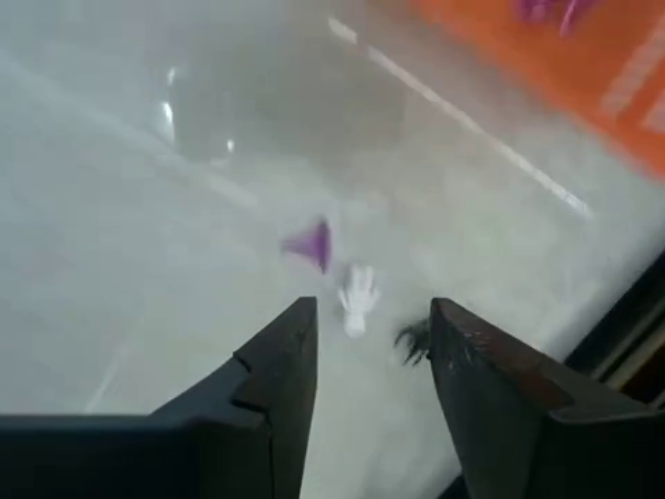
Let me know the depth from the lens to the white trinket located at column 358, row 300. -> 23 cm
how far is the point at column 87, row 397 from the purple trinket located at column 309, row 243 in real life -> 14 cm
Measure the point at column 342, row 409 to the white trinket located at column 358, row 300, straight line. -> 7 cm
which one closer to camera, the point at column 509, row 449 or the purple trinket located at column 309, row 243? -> the point at column 509, row 449
